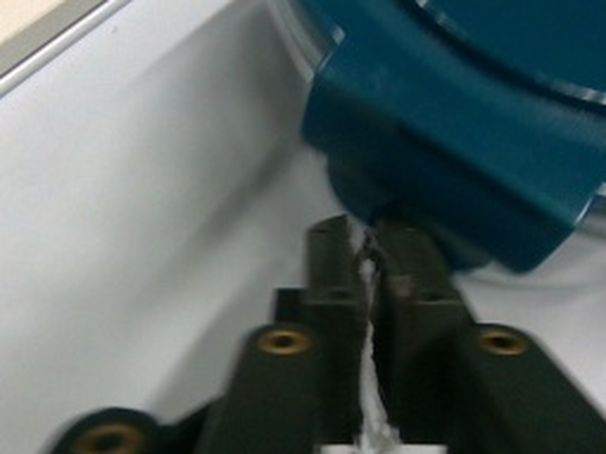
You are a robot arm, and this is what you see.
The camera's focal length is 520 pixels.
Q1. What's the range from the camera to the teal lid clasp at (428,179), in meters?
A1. 0.08

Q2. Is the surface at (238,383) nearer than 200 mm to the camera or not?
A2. Yes

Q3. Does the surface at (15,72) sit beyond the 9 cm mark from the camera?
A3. Yes

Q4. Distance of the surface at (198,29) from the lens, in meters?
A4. 0.19

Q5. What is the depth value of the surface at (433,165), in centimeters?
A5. 8

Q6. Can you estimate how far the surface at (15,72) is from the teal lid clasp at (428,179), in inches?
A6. 6

